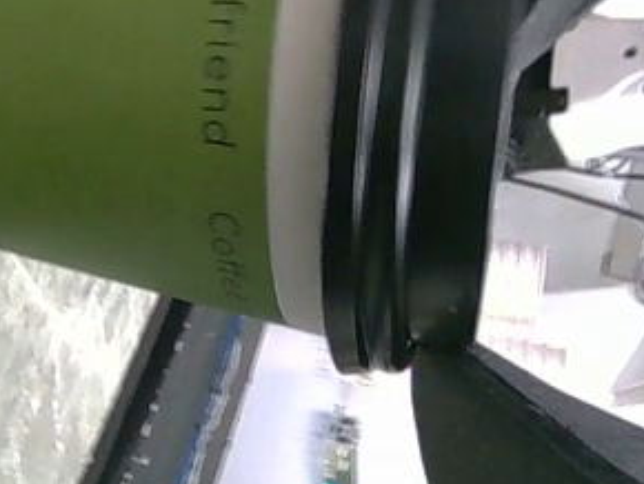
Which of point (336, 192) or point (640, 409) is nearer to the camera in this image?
point (336, 192)

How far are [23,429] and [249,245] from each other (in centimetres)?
17.0

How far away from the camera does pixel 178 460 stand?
1.267ft

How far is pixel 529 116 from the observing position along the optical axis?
0.462m

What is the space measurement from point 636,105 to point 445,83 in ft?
1.257

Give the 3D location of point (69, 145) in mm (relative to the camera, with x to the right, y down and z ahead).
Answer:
(-32, -12, 107)

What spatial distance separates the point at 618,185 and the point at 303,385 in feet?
1.287

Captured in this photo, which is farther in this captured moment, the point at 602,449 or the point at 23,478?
the point at 23,478

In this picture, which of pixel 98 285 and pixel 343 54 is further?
pixel 98 285

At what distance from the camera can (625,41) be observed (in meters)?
0.457

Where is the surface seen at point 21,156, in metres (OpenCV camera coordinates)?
(-0.040, -0.011, 0.111)

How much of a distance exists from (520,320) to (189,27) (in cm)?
86.2

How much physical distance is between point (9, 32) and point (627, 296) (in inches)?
40.25

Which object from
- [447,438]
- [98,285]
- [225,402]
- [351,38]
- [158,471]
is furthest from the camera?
[225,402]

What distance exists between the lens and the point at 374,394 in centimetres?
96.3

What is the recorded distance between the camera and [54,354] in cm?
25.9

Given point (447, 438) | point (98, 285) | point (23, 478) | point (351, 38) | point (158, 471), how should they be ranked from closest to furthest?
point (351, 38) → point (447, 438) → point (23, 478) → point (98, 285) → point (158, 471)

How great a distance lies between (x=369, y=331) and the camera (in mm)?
109

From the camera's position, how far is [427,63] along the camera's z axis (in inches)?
3.67

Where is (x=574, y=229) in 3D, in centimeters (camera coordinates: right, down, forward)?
(28.0, -1.4, 103.4)

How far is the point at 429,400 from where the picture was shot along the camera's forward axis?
5.52 inches

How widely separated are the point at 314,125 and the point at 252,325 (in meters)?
0.387

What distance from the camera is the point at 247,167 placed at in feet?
0.328
